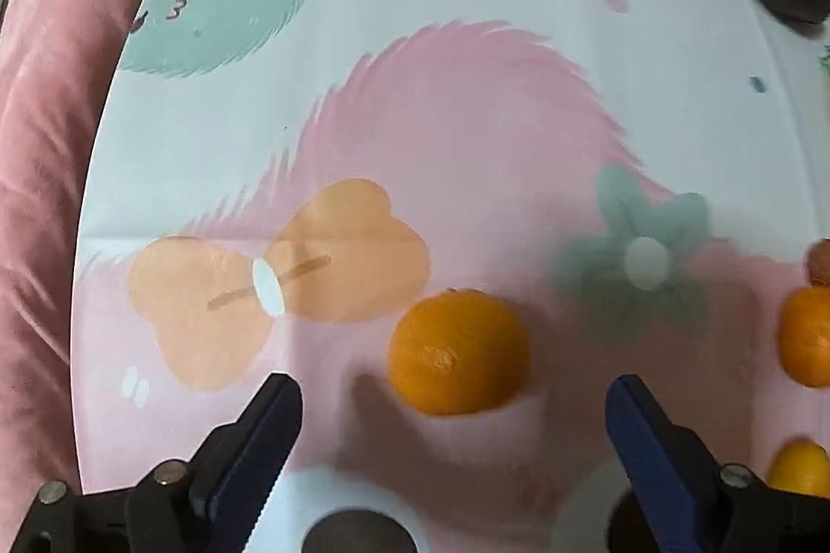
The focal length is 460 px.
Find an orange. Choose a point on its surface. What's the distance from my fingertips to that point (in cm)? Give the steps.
Where the fingertips would meet: pixel (447, 380), depth ≈ 13.1 cm
Orange: pixel (460, 345), depth ≈ 11.6 cm
Ahead = object depth - fingertip depth = 11.6 - 13.1 = -1.5 cm
Right of the fingertips ≈ 0.3 cm
Down from the fingertips ≈ -1.3 cm
Distance = sqrt(ahead^2 + right^2 + down^2) = sqrt((-1.5)^2 + 0.3^2 + (-1.3)^2) = 2.0 cm
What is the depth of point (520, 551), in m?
0.14
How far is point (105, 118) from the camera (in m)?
0.15
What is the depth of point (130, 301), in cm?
14.0
